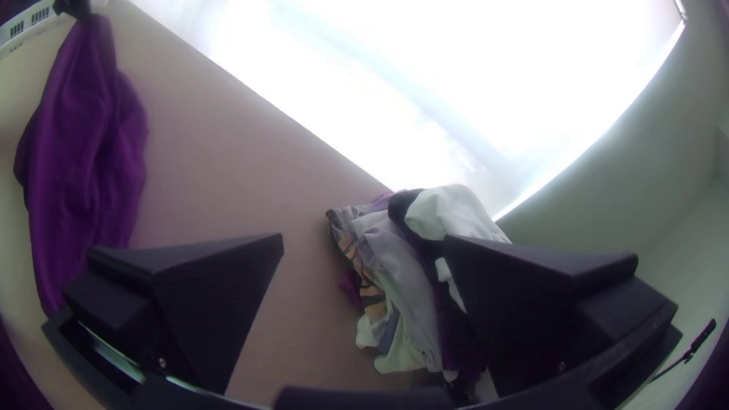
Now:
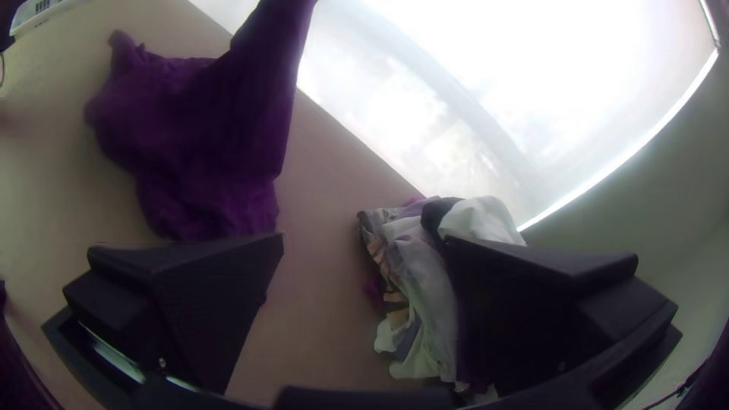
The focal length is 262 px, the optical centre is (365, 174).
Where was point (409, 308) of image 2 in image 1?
[386, 301]
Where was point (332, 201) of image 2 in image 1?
[300, 202]
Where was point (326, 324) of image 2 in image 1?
[305, 323]
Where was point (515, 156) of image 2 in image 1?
[482, 147]
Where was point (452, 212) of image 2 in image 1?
[418, 201]
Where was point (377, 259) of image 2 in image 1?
[349, 255]
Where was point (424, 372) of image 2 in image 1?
[409, 364]
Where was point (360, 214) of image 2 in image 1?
[329, 213]
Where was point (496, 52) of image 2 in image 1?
[455, 46]
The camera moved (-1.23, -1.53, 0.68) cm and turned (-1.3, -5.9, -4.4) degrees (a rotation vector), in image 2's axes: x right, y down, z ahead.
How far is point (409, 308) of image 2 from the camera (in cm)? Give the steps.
Same point in image 1: (386, 301)
Lens distortion: too large to triangulate
Depth by eye ≈ 34.7 cm
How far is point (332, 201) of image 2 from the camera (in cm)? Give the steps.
Same point in image 1: (300, 202)
Lens distortion: small
With the camera's turn undone = (300, 202) rotated by (1.3, 5.9, 4.4) degrees = (326, 192)
Disparity in y = 192 − 201 = -9 px, too small to triangulate
Depth by eye ≈ 44.9 cm
